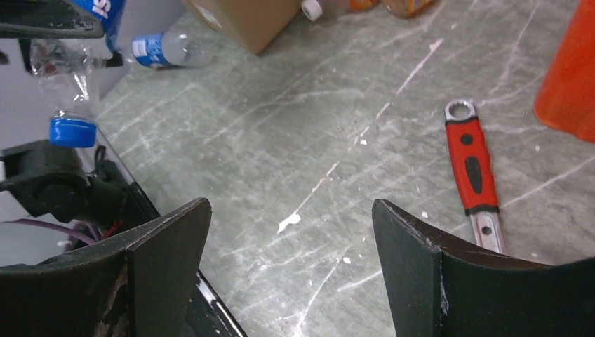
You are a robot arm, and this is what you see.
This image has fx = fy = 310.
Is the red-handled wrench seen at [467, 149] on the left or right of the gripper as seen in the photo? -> right
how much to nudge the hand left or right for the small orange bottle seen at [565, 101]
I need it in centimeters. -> right 24.0 centimeters
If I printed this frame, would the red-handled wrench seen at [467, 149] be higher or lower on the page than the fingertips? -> higher
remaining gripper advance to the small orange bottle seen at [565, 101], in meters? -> approx. 0.138 meters
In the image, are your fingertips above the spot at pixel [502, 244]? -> yes
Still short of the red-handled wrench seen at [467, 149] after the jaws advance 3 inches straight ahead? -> yes
